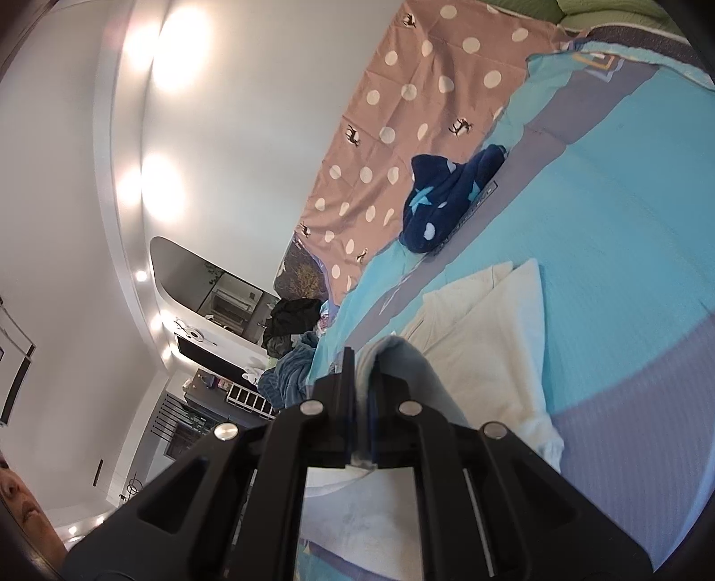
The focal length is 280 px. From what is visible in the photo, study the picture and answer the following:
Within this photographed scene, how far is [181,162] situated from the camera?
4.766 feet

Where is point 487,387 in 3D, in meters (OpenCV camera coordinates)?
(0.107, 0.085, 0.198)

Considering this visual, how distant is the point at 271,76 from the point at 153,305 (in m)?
3.098

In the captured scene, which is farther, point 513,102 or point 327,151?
point 327,151

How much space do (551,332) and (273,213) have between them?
165.3 centimetres

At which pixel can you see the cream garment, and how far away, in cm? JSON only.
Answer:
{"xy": [492, 340], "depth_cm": 21.8}

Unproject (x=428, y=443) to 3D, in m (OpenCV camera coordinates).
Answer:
(0.019, 0.044, 0.065)

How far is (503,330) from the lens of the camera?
20.7 cm

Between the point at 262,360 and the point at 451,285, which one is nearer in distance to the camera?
the point at 451,285

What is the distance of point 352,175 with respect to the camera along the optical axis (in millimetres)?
1149

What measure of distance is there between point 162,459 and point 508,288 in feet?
21.091

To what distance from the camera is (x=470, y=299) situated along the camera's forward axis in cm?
28.3

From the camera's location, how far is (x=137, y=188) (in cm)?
163.1

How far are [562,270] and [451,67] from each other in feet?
2.877

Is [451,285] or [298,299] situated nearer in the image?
[451,285]

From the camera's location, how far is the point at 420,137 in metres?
0.840

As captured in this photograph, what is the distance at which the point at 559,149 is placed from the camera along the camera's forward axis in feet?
0.773

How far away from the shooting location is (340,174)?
1194 millimetres
